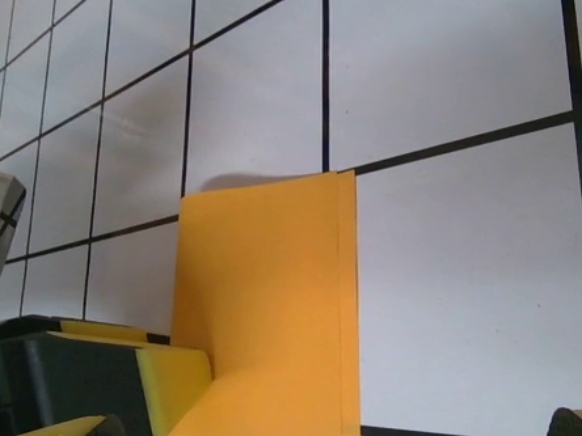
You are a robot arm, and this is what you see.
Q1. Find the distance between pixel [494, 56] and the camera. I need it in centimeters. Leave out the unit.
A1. 17.8

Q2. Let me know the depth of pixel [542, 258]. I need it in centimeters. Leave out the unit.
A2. 15.3

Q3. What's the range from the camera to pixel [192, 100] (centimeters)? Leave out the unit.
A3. 29.9

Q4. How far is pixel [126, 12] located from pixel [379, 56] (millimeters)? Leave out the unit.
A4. 233

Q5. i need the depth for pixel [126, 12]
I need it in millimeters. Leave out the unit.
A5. 374

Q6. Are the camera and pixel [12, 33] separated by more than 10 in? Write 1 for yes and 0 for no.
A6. 1

